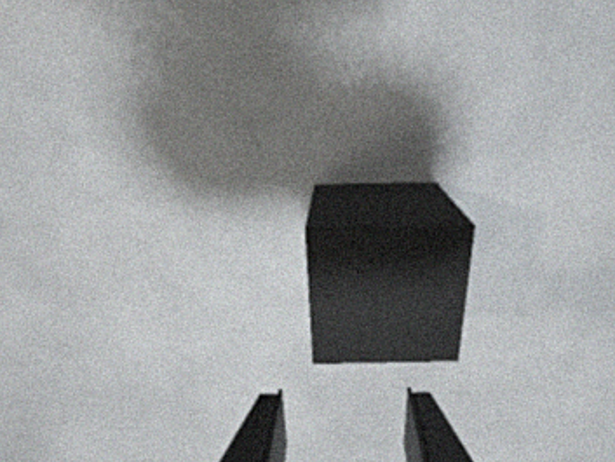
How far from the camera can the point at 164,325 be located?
0.225 m

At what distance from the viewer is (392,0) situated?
15.5 cm

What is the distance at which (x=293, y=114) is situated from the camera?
0.175 metres

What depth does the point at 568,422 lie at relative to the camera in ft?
0.764

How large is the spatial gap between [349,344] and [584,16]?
0.166 m

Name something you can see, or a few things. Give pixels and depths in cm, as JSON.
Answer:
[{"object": "block", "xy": [385, 272], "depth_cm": 13.6}]

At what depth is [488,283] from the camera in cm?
20.0

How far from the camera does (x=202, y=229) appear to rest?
200 millimetres

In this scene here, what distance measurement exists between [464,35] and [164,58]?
0.419 ft

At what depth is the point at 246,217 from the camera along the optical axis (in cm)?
19.6

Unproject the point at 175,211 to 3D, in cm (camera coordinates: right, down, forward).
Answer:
(-6.5, -0.9, 19.8)

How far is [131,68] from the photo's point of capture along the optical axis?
0.570 ft

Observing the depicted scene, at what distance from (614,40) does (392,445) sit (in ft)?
0.835

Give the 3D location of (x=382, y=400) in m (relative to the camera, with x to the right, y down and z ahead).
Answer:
(0.047, 0.106, 0.236)
